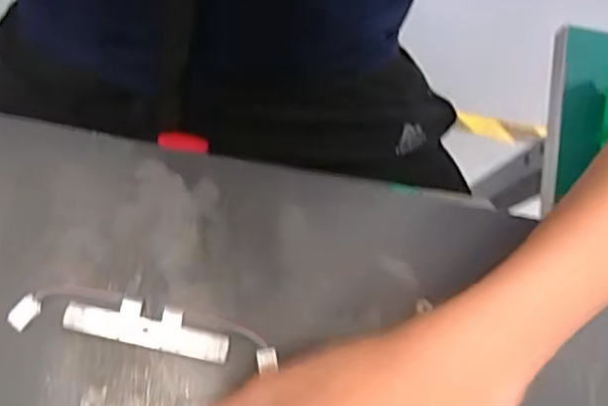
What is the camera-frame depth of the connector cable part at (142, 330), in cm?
36.4
